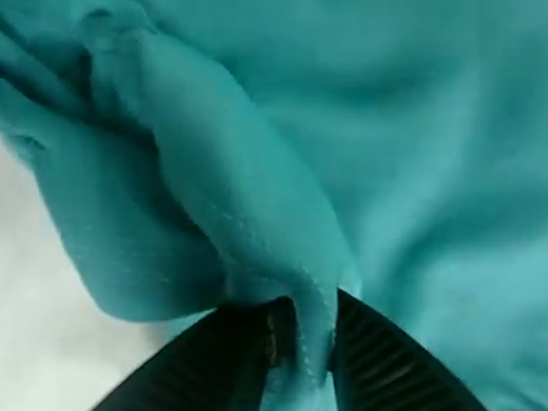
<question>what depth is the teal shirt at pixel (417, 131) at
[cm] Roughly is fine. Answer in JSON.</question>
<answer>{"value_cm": 12}</answer>
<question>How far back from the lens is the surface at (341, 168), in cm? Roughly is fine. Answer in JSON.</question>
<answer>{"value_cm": 13}</answer>
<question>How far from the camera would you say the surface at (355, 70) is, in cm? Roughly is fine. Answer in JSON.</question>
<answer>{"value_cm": 12}</answer>
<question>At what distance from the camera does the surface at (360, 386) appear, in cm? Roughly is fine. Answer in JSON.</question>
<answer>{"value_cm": 10}</answer>
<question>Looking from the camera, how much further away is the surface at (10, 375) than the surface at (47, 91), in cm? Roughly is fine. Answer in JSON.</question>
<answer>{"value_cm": 4}</answer>
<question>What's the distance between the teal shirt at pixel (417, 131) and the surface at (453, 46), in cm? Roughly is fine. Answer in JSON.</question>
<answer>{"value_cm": 2}</answer>
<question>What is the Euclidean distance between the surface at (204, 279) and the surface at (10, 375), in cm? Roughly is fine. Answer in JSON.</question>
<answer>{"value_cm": 7}</answer>
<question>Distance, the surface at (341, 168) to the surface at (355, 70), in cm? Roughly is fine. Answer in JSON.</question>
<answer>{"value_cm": 2}</answer>
